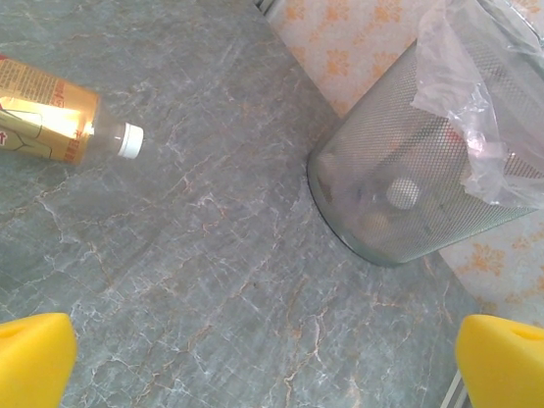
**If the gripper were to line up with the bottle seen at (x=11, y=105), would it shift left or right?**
left

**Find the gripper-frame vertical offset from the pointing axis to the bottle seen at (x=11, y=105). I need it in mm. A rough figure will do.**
up: 7 mm

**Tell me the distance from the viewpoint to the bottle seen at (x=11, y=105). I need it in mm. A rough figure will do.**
273 mm

